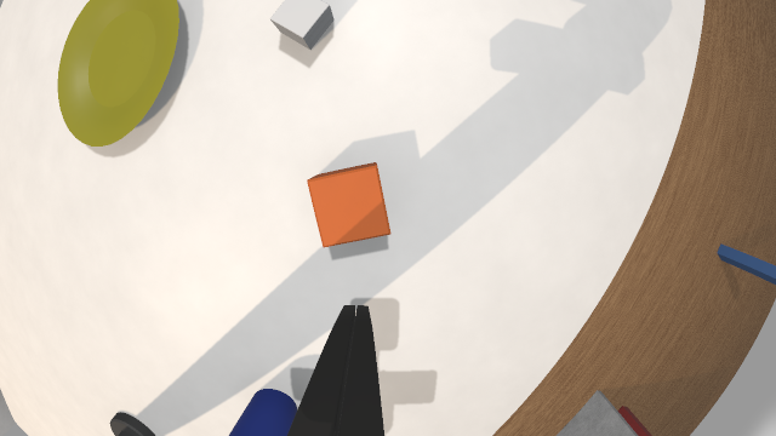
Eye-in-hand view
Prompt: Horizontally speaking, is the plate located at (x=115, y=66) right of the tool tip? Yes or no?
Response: no

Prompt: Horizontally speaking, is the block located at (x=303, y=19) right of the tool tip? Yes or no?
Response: no

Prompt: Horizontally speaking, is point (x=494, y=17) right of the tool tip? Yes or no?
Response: yes

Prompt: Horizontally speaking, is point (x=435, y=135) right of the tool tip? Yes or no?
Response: yes

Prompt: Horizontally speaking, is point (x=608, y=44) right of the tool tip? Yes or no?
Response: yes

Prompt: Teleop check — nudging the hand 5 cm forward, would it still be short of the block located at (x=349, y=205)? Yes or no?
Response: yes

